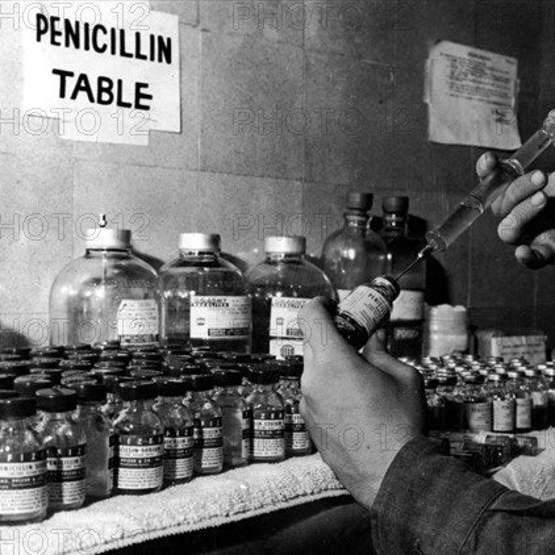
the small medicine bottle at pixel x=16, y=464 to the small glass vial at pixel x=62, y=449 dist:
4.4 centimetres
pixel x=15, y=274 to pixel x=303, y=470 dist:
37.8 centimetres
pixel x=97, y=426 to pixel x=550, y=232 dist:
43.4 centimetres
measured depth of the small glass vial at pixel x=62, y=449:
91.5 centimetres
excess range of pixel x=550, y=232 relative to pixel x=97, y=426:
19.9 centimetres
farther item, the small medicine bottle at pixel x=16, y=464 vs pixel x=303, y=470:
Pixel x=303, y=470
